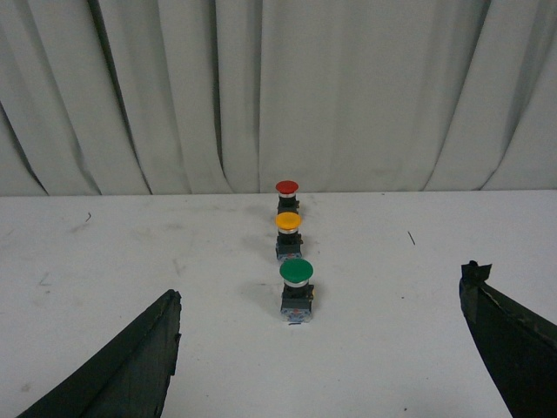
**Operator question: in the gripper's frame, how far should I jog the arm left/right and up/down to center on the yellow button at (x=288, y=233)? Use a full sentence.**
It's 0.4 centimetres to the right and 19.9 centimetres down in the gripper's frame.

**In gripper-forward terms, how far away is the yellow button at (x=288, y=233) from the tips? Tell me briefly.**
Still 33.1 centimetres.

